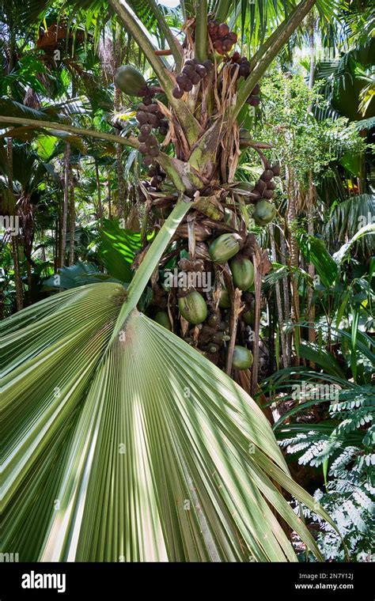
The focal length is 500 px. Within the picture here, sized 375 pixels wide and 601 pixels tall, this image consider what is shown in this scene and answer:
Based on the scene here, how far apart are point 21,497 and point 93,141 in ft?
25.4

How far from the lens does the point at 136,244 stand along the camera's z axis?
2912mm

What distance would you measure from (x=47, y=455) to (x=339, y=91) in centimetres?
720

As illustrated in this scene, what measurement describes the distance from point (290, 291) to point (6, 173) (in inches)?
139

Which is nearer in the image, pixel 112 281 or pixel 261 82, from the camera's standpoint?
pixel 112 281

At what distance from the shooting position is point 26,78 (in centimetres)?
508

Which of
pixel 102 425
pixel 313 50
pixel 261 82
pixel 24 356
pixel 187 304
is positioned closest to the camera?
pixel 102 425

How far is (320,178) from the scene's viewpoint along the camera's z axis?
262 inches

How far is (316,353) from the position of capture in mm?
3275

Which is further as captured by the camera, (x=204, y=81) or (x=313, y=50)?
(x=313, y=50)

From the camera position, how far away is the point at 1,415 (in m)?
1.02

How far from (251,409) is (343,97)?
6.91 meters

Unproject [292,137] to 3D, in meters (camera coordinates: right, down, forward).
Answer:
(0.89, -1.38, 4.26)

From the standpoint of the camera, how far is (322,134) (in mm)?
4348

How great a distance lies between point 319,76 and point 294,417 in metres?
5.70

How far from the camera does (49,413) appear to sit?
975 mm

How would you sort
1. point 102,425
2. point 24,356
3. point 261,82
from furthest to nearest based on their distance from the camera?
point 261,82 > point 24,356 > point 102,425

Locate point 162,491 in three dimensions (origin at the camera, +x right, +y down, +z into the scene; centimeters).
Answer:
(-5, 35, 90)

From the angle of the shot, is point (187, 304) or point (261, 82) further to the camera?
point (261, 82)

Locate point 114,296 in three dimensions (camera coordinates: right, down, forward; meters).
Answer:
(-0.24, -0.01, 1.64)

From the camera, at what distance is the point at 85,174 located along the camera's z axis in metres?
13.5

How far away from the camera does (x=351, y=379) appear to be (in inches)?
149

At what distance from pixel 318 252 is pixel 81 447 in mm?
2751
